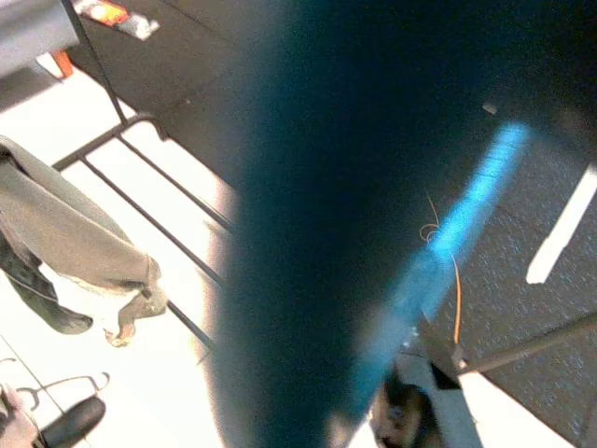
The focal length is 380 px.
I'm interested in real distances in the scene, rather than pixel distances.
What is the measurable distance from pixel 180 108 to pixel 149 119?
0.520ft

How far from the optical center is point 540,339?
484 millimetres

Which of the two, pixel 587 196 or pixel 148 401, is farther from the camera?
pixel 587 196

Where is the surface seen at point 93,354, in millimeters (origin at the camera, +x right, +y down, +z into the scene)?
(-457, 297, 840)

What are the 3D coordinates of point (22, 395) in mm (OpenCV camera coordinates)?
(-580, 366, 796)

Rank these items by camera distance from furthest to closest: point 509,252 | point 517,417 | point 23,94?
point 23,94
point 509,252
point 517,417

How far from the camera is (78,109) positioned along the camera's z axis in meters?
1.166

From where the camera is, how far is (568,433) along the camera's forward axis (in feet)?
2.560

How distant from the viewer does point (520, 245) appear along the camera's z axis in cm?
98.0

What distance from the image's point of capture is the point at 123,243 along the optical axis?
14.75 inches

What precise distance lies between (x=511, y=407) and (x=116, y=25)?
1.642m

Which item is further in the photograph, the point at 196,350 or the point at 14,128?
the point at 14,128

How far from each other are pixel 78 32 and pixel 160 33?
63.7cm

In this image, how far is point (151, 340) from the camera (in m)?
0.855

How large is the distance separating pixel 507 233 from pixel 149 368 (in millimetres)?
943

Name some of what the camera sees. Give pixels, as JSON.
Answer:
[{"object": "hanger", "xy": [458, 308]}]

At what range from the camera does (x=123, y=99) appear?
3.883ft

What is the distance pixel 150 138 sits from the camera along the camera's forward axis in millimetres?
1121
